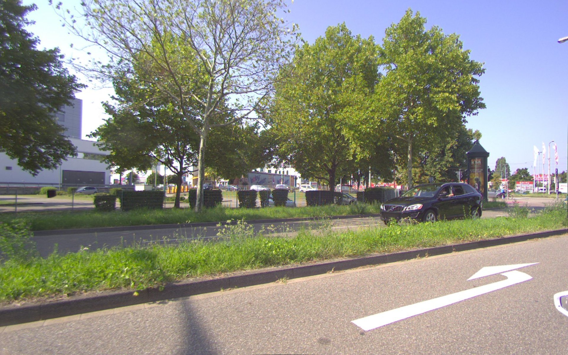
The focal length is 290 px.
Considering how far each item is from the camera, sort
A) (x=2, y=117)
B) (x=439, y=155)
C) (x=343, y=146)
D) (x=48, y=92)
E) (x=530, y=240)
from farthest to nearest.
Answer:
(x=439, y=155) → (x=343, y=146) → (x=48, y=92) → (x=2, y=117) → (x=530, y=240)

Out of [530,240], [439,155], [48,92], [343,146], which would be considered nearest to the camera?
[530,240]

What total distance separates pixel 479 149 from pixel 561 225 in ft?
57.4

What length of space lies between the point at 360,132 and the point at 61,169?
65.0m

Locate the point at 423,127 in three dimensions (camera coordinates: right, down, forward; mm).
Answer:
(10661, -3928, 22679)

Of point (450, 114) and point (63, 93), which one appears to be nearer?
point (450, 114)

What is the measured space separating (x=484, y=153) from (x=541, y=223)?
58.4ft

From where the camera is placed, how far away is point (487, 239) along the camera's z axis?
7116 millimetres

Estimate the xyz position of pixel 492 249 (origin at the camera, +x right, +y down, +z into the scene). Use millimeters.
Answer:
(4567, 1485, 6439)

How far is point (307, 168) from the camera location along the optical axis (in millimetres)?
24486

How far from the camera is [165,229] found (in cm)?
1008

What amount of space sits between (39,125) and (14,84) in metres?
6.27

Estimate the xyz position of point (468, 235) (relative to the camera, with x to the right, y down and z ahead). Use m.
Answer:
(4.39, 1.29, 7.01)

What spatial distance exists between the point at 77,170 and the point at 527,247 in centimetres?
7527

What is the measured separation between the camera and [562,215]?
990 centimetres

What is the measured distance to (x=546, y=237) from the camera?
8024mm

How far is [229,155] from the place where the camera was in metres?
27.3

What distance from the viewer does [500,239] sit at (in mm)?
7438

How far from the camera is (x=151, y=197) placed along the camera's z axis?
63.4 feet

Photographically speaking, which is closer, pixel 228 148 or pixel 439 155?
pixel 228 148

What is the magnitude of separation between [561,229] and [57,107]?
87.6ft

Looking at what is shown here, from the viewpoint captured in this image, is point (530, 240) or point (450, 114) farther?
point (450, 114)

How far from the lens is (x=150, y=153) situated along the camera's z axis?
22974mm
